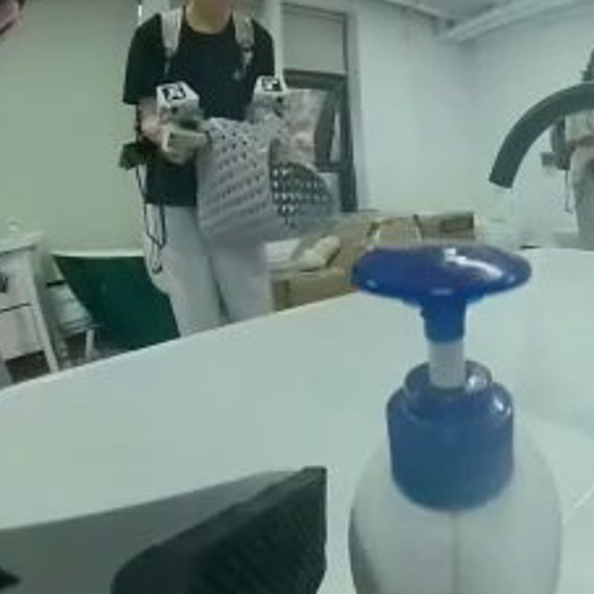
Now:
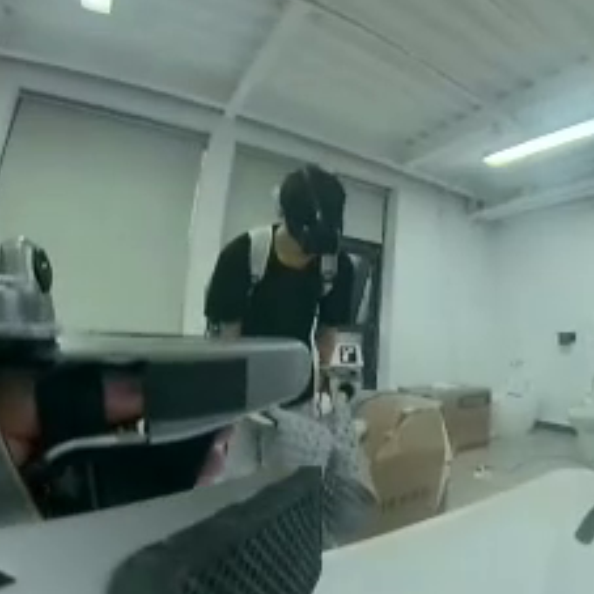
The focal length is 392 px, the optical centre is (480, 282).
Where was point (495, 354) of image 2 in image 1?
[477, 180]
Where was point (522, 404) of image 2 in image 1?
[506, 228]
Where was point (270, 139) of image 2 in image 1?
out of view
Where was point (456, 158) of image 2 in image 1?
out of view
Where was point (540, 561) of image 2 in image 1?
[496, 307]
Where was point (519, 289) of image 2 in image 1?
[497, 112]
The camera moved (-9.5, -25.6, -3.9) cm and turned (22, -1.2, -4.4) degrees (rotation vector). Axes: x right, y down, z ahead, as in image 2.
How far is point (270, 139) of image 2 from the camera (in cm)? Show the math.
In image 1: out of view, so can't triangulate
Depth by eye ≈ 313.0 cm
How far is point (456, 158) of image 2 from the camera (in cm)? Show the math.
In image 1: out of view, so can't triangulate
Depth by eye ≈ 395.3 cm
